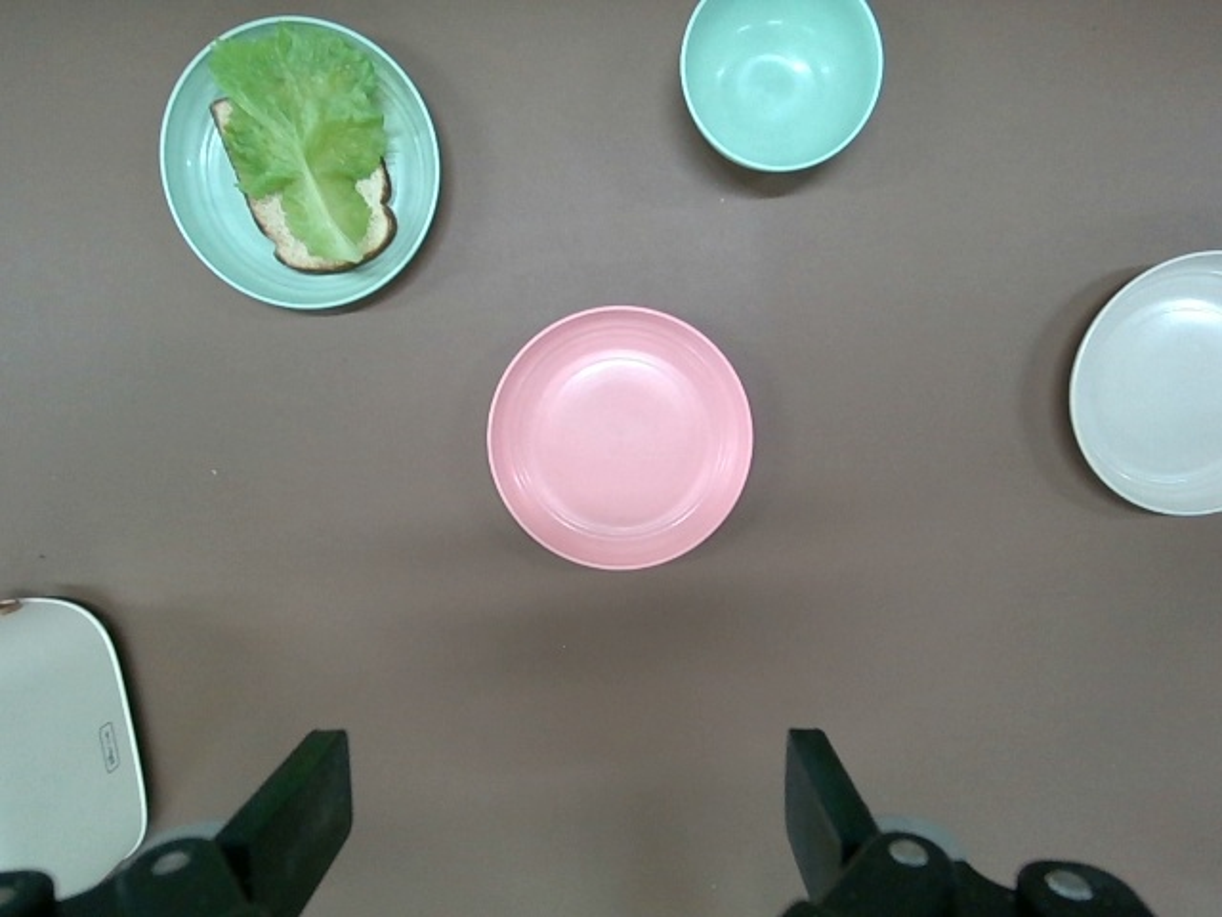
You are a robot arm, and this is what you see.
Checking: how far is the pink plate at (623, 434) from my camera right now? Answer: The pink plate at (623, 434) has a depth from the camera of 569 mm.
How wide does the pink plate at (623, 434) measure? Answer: To fit around the pink plate at (623, 434), the fingers should spread 197 mm.
